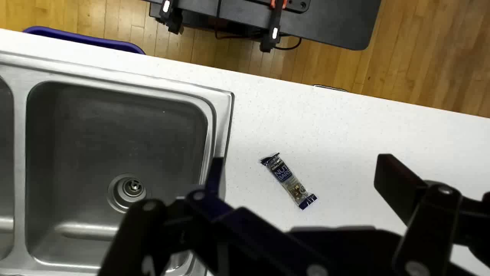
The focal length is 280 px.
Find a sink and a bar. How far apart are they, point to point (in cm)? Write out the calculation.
Sink: pixel (115, 126), depth ≈ 70.4 cm
Bar: pixel (289, 181), depth ≈ 65.0 cm
Gap in the image plane ≈ 45.0 cm
Depth gap = 70.4 − 65.0 = 5.4 cm
Distance = √(gap in the image plane² + depth gap²) = √(45.0² + 5.4²) = 45.3 cm
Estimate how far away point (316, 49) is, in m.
1.45
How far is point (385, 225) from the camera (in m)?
0.72
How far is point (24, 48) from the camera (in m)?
0.53
